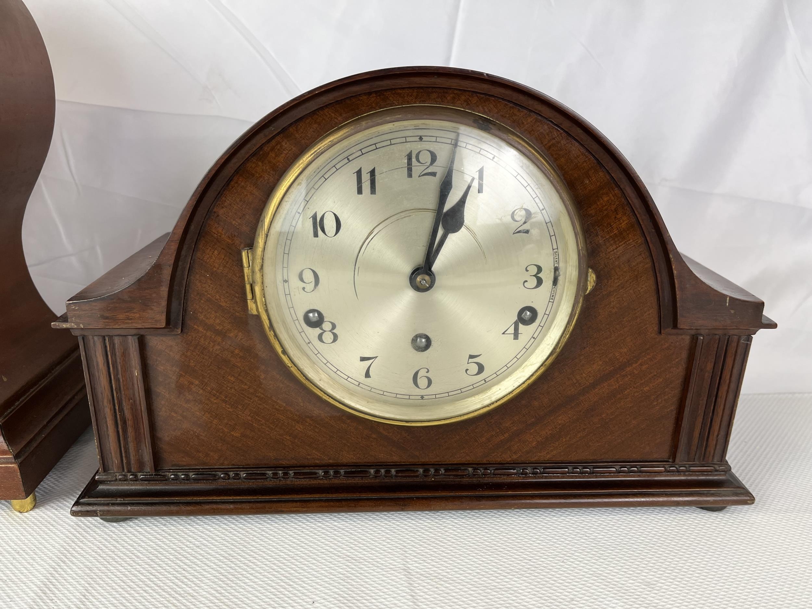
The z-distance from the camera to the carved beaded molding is 22.4 in.
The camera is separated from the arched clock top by 19.8 in.
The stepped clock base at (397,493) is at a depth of 22.2 in.
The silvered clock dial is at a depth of 20.6 in.
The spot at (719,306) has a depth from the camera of 21.2 in.
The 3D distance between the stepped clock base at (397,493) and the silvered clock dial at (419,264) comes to 5.4 in.
